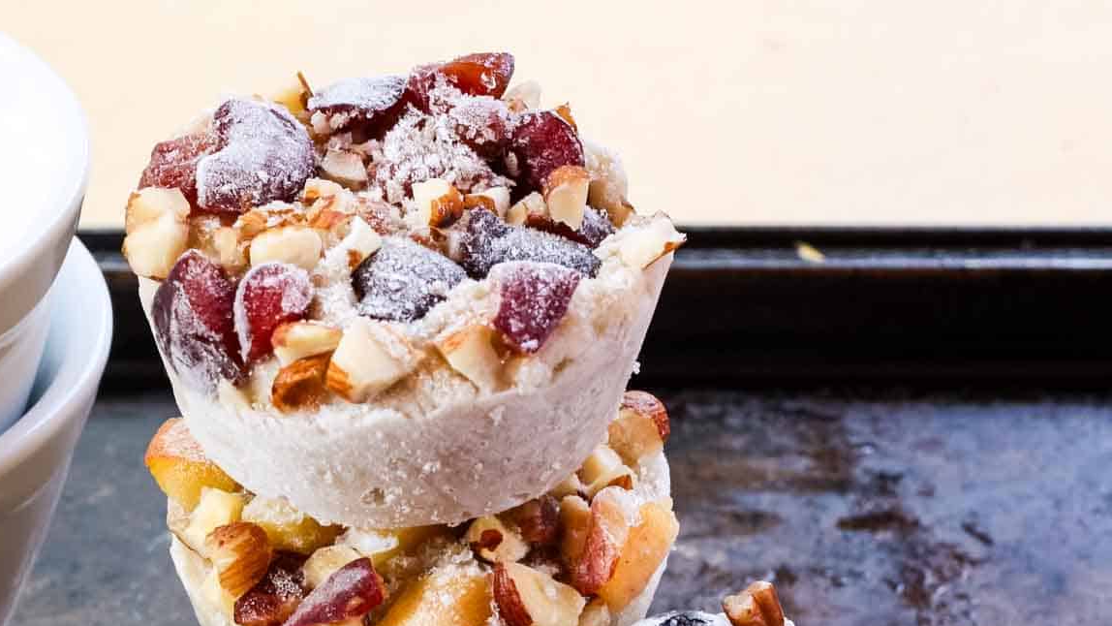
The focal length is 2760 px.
the dried cherry piece at <198, 321> how wide
Round it.
1 cm
Can you tell how far the stack of oatmeal cups is from the camera? Round it.
33 cm
Width of the cherry-topped oatmeal cup at <398, 288> greater than 3 cm?
Yes
